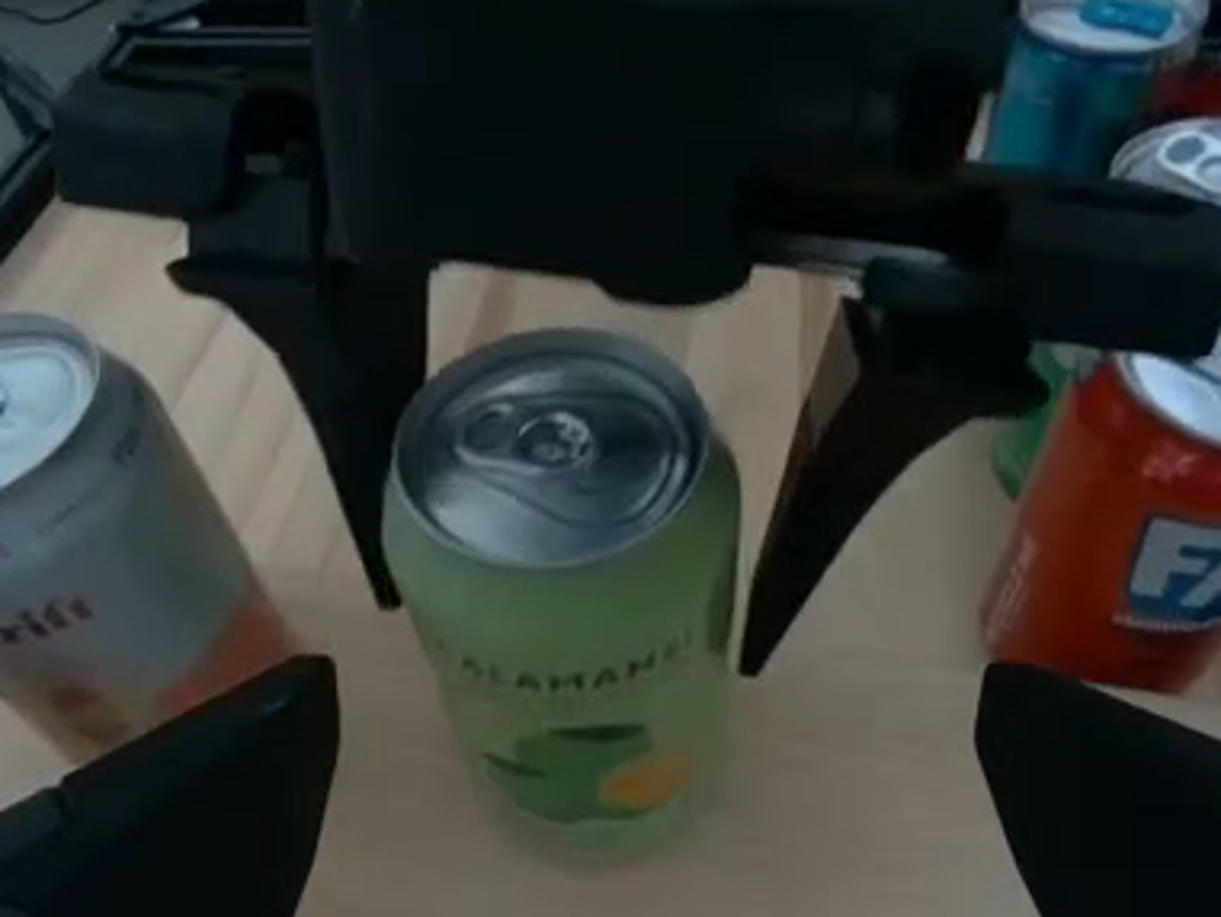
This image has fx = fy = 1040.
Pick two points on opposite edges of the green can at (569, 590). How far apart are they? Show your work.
Real size ≈ 6.0 cm
Edge pixels: (399, 584), (736, 597)
Size in the image = sqrt((736 - 399)^2 + (597 - 584)^2) = 337 px
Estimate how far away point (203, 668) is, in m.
0.24
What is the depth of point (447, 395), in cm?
18.8
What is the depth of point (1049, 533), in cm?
27.4
